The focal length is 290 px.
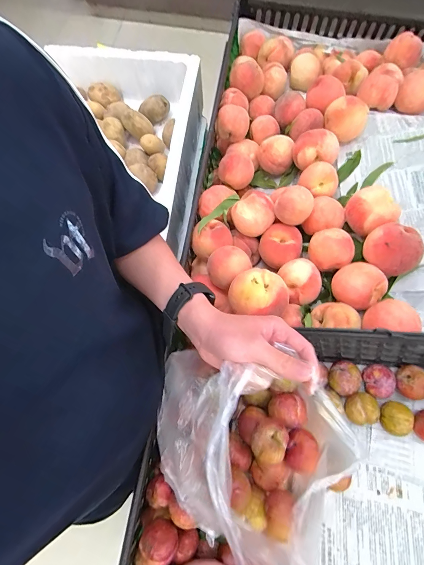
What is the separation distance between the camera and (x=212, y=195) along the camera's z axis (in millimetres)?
524

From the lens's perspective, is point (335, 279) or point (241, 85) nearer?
point (335, 279)

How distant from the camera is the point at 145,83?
86.4 cm

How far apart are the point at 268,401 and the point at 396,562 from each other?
236 millimetres

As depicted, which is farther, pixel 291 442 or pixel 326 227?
pixel 326 227

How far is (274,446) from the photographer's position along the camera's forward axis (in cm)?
31.6

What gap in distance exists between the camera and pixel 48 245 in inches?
7.72

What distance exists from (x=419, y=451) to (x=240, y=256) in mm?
352

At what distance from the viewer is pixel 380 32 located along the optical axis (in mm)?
766

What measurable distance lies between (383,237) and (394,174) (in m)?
0.20

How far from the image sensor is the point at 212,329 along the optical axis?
299 millimetres

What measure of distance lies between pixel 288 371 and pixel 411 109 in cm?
66.8

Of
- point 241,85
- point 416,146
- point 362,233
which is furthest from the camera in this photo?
point 241,85

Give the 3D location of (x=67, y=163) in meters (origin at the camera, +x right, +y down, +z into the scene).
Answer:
(-0.106, -0.087, 0.215)

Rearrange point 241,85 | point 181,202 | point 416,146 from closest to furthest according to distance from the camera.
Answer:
1. point 416,146
2. point 241,85
3. point 181,202

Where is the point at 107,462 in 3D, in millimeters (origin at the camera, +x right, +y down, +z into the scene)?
(-112, 194, 314)

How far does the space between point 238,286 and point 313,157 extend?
0.31 metres

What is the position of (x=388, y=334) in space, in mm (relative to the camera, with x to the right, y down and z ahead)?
(204, 60, 329)

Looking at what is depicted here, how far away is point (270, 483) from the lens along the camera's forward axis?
0.33 meters

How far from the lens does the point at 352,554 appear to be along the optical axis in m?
0.36

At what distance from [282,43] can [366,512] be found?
0.93 meters

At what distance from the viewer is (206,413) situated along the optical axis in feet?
1.02

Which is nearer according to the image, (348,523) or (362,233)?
(348,523)
